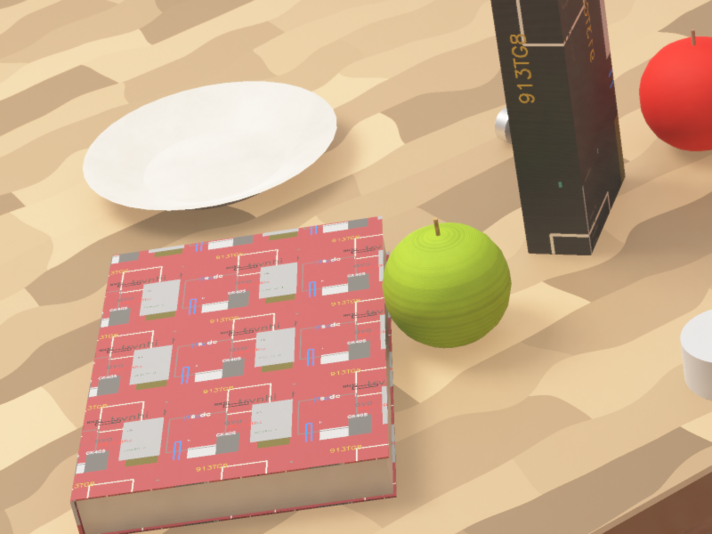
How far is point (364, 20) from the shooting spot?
1.62 meters

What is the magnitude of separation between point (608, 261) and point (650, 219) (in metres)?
0.05

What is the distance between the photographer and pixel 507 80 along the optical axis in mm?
1250

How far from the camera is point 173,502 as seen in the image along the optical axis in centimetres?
113.9

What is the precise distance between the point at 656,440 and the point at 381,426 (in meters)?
0.14

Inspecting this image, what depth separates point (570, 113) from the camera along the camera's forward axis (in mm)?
1249

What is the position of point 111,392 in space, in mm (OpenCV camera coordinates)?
(-132, 67, 1213)

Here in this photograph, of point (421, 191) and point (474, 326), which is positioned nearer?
point (474, 326)

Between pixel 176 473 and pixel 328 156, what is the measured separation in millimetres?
368

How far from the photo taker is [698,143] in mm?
1354

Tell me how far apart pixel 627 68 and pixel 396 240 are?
0.779ft

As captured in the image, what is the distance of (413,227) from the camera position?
1.36 m

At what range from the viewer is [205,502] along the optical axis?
1139 millimetres

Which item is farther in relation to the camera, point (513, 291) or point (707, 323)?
point (513, 291)

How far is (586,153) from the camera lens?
1280 millimetres

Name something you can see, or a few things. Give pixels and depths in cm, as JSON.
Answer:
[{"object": "book", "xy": [239, 382], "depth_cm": 120.0}]

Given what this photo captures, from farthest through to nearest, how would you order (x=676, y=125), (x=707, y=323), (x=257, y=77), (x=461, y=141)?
(x=257, y=77) → (x=461, y=141) → (x=676, y=125) → (x=707, y=323)

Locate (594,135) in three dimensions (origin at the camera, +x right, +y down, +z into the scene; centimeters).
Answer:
(13.7, -7.6, 129.4)
